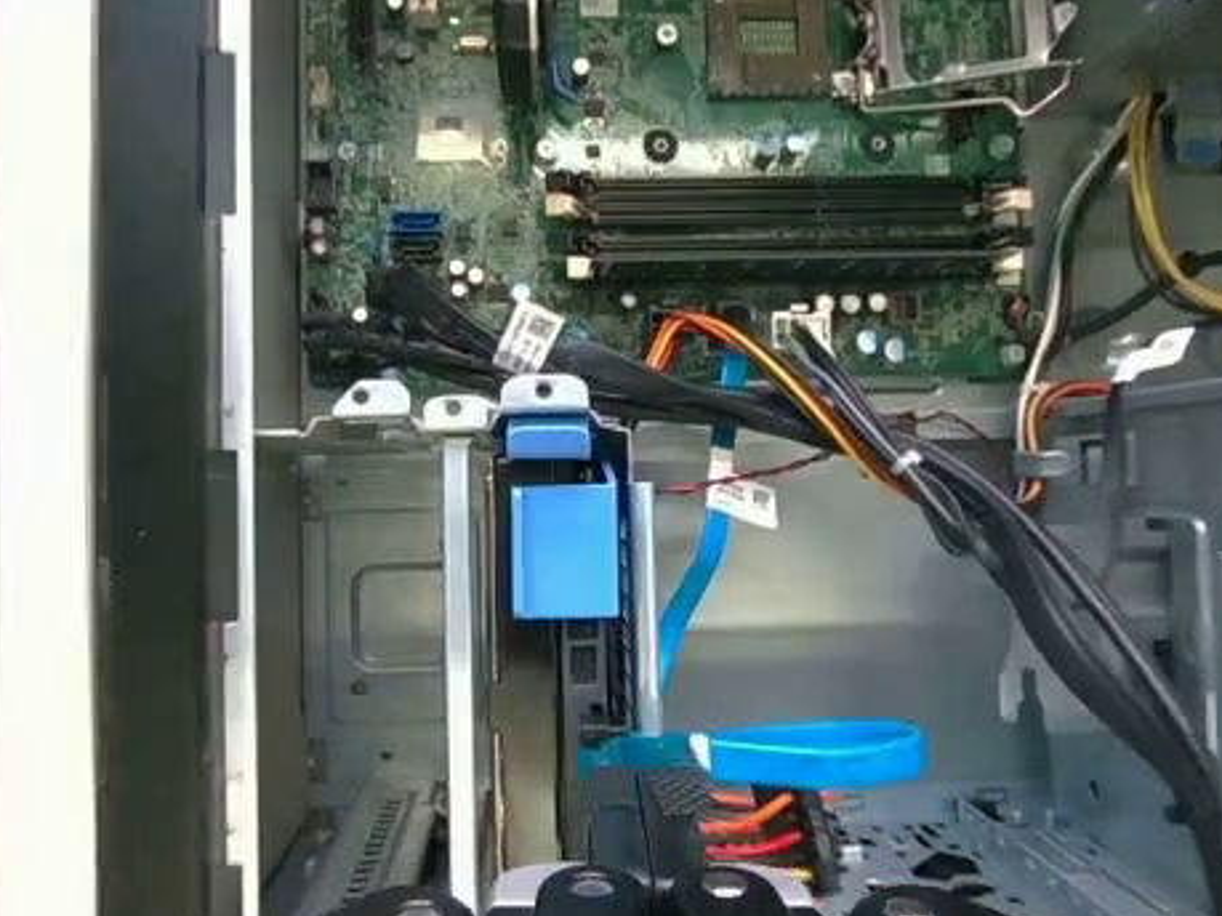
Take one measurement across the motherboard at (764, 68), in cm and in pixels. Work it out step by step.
True size ≈ 23.4 cm
Edge pixels: (308, 66), (1019, 70)
Apparent size = √((1019 − 308)² + (70 − 66)²) = 711 px
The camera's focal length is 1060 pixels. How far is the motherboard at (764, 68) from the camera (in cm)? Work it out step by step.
Distance from the camera = focal length × true size ÷ apparent size = 1060 × 23.4 ÷ 711 = 34.9 cm
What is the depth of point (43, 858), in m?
0.352
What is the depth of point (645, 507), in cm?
22.0
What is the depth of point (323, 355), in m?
0.335
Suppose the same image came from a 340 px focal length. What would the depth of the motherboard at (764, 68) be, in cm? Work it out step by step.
Distance from the camera = focal length × true size ÷ apparent size = 340 × 23.4 ÷ 711 = 11.2 cm
